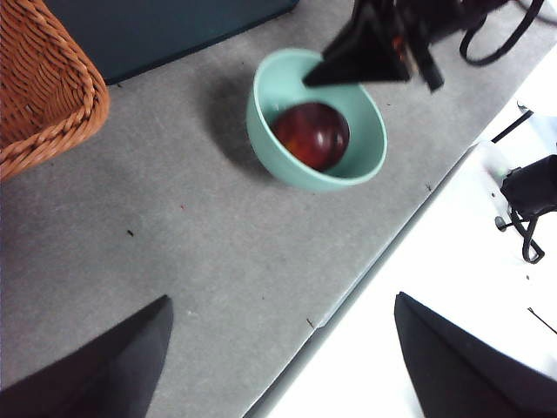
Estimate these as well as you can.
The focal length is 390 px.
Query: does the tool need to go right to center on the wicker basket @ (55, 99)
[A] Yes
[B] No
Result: B
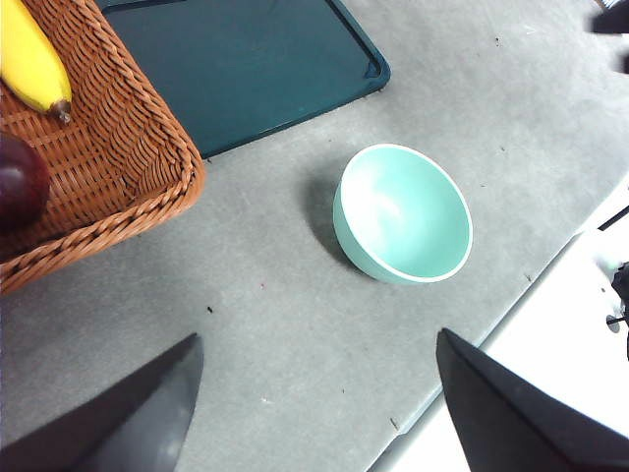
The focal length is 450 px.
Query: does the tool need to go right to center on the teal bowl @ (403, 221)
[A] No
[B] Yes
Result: B
